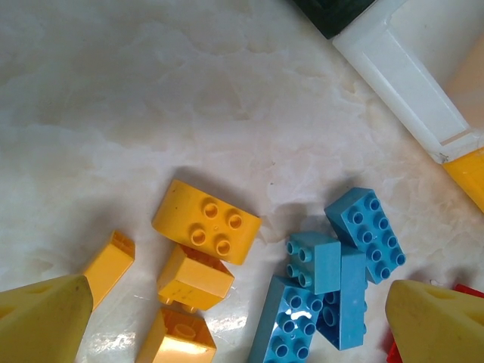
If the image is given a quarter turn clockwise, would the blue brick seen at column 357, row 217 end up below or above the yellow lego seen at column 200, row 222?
Below.

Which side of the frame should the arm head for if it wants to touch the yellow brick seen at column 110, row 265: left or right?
Left.

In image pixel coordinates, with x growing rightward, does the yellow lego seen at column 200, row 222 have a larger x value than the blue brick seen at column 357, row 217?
No.

